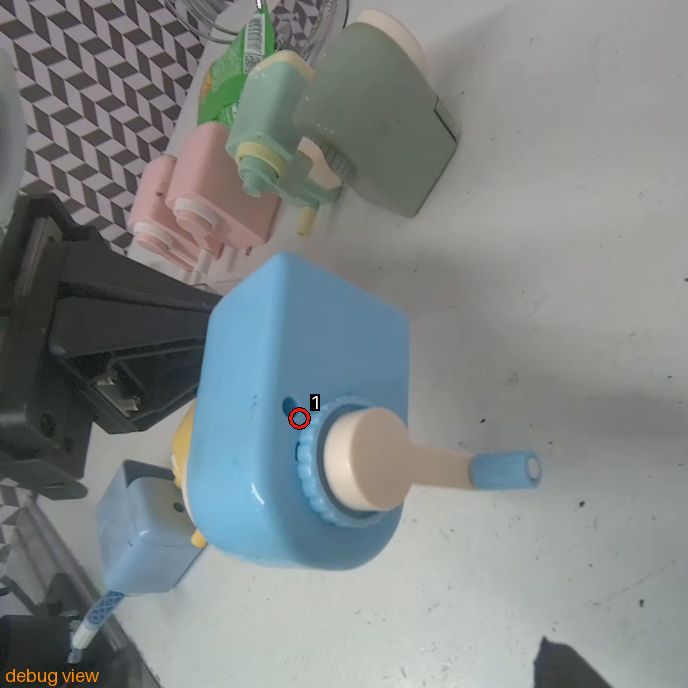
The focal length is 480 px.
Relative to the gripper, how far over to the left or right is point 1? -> Maybe 0.5 cm left.
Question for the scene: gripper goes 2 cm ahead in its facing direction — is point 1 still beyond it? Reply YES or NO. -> YES
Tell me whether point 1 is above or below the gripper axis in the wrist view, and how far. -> I'd say 2.4 cm up.
